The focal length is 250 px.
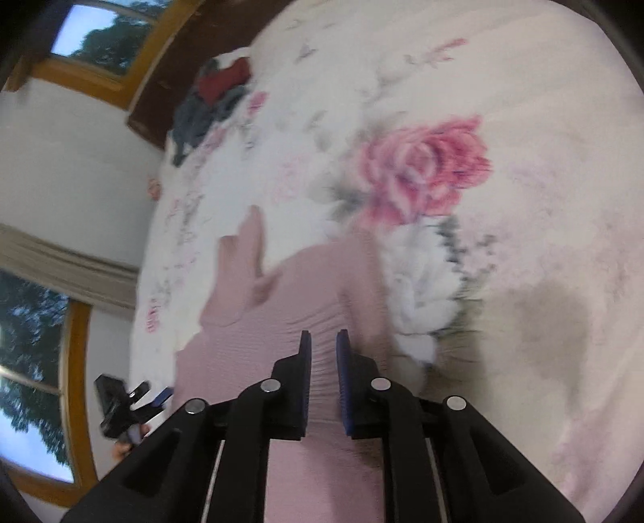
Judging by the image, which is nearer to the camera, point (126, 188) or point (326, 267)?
point (326, 267)

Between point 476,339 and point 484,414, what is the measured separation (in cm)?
4.1

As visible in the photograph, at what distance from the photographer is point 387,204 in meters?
0.169

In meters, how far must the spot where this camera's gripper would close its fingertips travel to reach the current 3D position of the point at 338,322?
0.044

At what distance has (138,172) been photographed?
5.045 ft

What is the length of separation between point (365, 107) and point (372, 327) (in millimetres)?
219

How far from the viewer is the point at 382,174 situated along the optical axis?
7.01 inches

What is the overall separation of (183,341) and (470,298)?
0.503 meters

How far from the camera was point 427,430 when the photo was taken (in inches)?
2.51

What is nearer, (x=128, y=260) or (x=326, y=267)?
(x=326, y=267)

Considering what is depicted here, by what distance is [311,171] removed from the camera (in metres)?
0.257

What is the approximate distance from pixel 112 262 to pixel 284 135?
153.5 cm

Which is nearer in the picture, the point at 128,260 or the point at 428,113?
the point at 428,113

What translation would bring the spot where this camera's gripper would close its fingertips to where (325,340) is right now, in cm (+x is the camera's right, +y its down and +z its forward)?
(0.2, 1.2, 4.5)

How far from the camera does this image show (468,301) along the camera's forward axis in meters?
0.114

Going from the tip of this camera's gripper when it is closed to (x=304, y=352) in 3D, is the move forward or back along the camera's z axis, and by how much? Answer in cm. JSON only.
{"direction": "back", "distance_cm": 2.0}

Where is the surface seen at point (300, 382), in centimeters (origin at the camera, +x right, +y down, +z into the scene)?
(-0.8, 4.2, 8.8)

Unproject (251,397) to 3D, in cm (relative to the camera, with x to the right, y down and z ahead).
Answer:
(-2.4, 4.2, 7.4)

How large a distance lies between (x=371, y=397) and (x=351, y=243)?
0.412 ft

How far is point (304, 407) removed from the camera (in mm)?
77

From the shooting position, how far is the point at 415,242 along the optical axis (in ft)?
0.480

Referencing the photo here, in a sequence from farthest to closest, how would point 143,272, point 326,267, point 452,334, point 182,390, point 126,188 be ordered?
point 126,188, point 143,272, point 182,390, point 326,267, point 452,334

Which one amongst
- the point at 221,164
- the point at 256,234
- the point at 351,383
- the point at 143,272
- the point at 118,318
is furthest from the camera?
the point at 118,318

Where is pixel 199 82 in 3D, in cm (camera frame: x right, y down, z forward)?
(-60.7, -95.0, 83.3)

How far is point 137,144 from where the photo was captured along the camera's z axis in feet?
4.366

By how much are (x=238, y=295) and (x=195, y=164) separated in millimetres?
716

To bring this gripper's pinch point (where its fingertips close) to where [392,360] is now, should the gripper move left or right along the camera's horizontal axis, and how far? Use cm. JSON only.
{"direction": "right", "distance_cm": 4.1}
